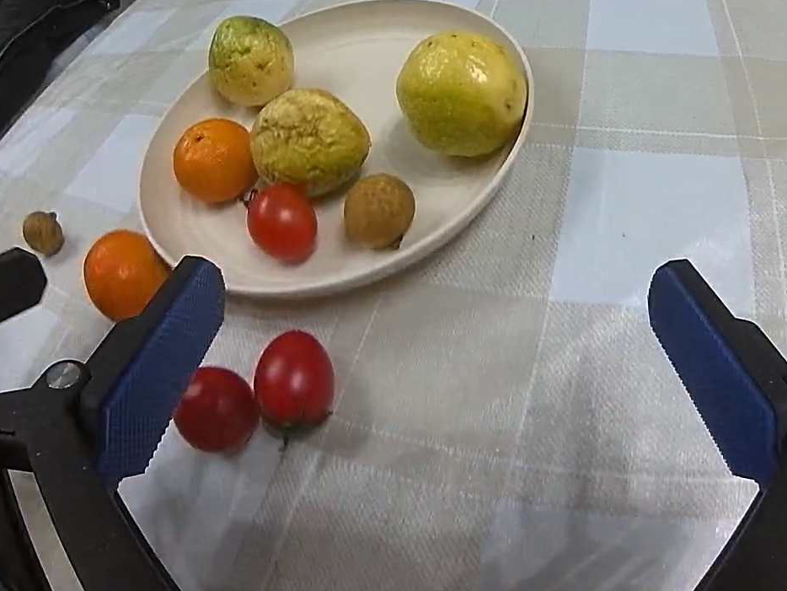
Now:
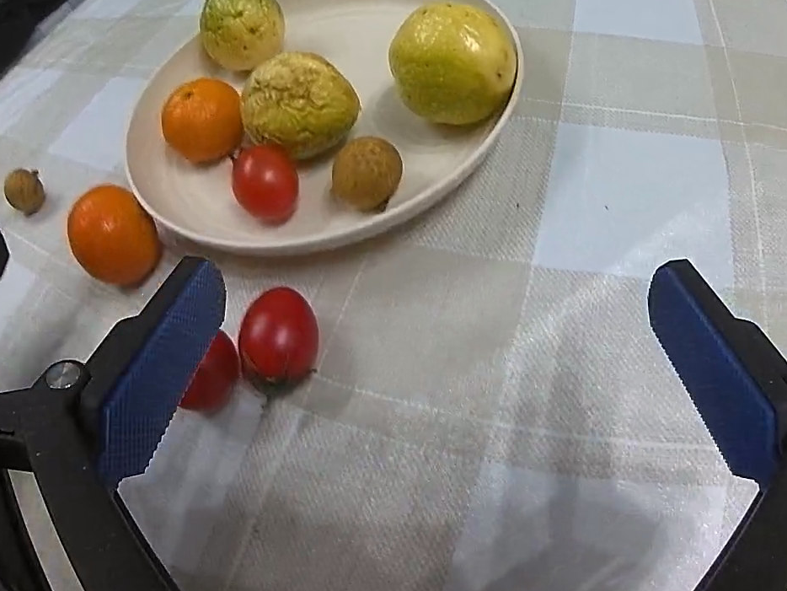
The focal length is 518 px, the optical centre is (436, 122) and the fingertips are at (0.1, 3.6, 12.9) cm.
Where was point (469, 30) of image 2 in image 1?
[476, 61]
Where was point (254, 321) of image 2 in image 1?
[270, 364]
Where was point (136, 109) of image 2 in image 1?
[149, 148]
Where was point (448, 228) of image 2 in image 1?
[463, 265]
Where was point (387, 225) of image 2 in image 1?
[401, 265]
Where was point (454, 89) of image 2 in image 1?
[462, 123]
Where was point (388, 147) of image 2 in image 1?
[398, 185]
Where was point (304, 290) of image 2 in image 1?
[319, 332]
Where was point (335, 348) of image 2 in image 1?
[351, 390]
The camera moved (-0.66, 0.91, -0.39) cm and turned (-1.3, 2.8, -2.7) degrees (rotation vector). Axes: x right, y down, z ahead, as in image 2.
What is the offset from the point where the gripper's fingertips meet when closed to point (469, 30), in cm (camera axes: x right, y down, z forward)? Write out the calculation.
In image 1: (476, 61)
Lens distortion: small
With the camera's turn undone = (476, 61) rotated by (1.3, -2.8, 2.7) degrees = (454, 51)
Shift in y = 51 - 30 = 21 px
Pixels from centre = 51 - 122 = -71 px
Depth = (focal length * move down - pixels from centre * move ahead) / shift = (518 * 0.91 - (-71) * (-0.39)) / 21 = (471.38 - 27.69) / 21 = 443.69 / 21 = 21.1 cm
Right of the camera = (x - centre x) * depth / focal length = (469 - 436) * 21.1 / 518 = 1.3 cm
Down from the camera = (y - centre y) * depth / focal length = (30 - 122) * 21.1 / 518 = -3.7 cm
From the fingertips = (right, down, depth) - fingertips = (1.3, -3.7, 21.1) - (0.1, 3.6, 12.9) = (1.2, -7.3, 8.2) cm
Is that point where the fingertips would close? no
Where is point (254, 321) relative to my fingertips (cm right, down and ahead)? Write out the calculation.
In image 1: (270, 364)
Lens distortion: too large to triangulate
Depth: about 15.2 cm
Right of the camera: about -5.9 cm
Down from the camera: about 6.5 cm
From the fingertips = (right, down, depth) - fingertips = (-5.9, 6.5, 15.2) - (0.1, 3.6, 12.9) = (-6.0, 2.9, 2.3) cm
Is that point where the fingertips would close? no
